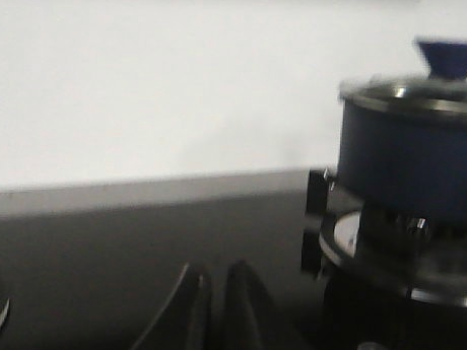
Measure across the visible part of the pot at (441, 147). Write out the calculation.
Physical size ~ 13.2 cm
Edge pixels: (439, 221), (445, 43)
Apparent size = sqrt((445 - 439)**2 + (221 - 43)**2) = 178 px
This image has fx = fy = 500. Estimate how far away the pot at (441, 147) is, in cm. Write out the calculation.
Distance from the camera = focal length * physical size / apparent size = 500 * 13.2 / 178 = 37.1 cm
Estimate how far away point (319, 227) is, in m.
0.499
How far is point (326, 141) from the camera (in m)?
0.698
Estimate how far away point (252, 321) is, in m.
0.086
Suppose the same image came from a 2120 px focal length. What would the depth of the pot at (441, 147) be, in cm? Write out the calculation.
Distance from the camera = focal length * physical size / apparent size = 2120 * 13.2 / 178 = 157.2 cm
